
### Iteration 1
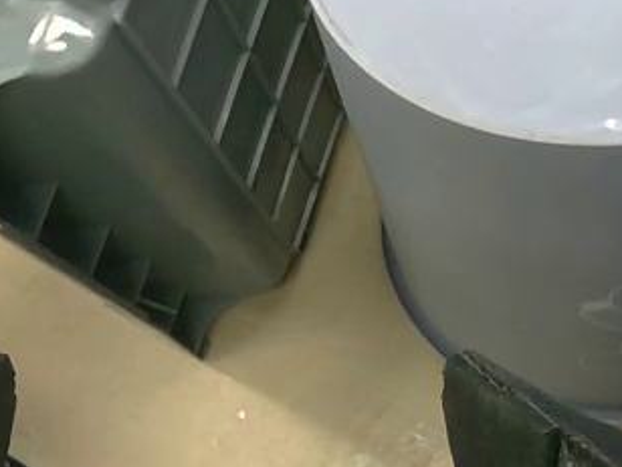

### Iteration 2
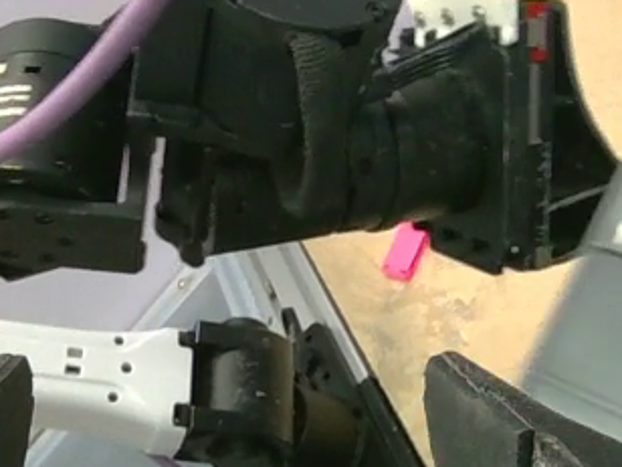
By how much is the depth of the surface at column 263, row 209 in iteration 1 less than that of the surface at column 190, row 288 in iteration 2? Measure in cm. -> 32.4 centimetres.
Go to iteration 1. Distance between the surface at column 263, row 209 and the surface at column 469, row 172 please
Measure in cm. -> 21.9 centimetres.
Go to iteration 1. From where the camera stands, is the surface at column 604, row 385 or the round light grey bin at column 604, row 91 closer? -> The round light grey bin at column 604, row 91.
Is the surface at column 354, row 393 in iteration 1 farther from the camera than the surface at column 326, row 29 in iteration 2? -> Yes.
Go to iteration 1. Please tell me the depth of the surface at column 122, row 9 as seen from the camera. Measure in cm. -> 29.2 centimetres.
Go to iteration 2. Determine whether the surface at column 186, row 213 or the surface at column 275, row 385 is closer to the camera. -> The surface at column 186, row 213.
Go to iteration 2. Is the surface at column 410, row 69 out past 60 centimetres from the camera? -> No.
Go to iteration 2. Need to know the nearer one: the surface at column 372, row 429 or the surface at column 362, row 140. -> The surface at column 362, row 140.
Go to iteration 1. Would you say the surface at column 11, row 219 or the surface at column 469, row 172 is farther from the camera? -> The surface at column 11, row 219.
